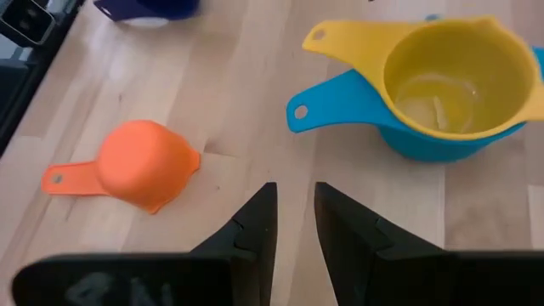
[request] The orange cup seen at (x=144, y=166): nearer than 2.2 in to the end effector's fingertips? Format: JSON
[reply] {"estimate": false}
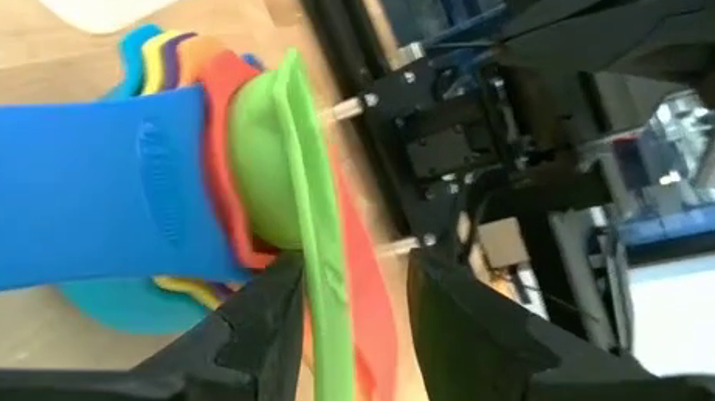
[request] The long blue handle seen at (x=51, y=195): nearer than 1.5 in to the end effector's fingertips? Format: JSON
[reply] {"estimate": false}
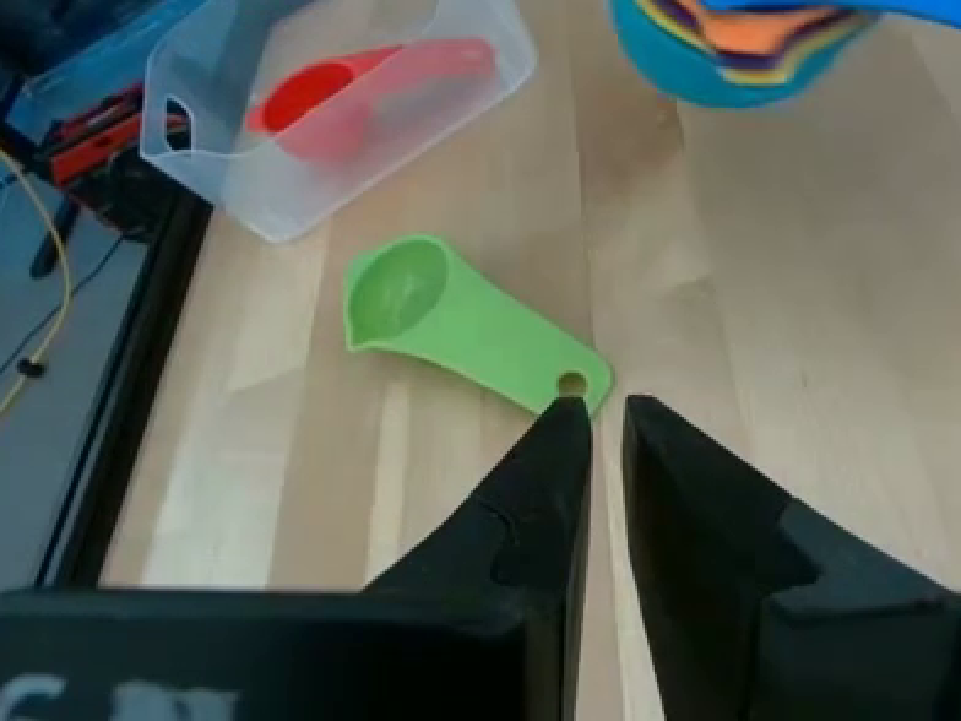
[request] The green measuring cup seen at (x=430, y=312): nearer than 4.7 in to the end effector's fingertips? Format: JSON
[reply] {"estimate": false}
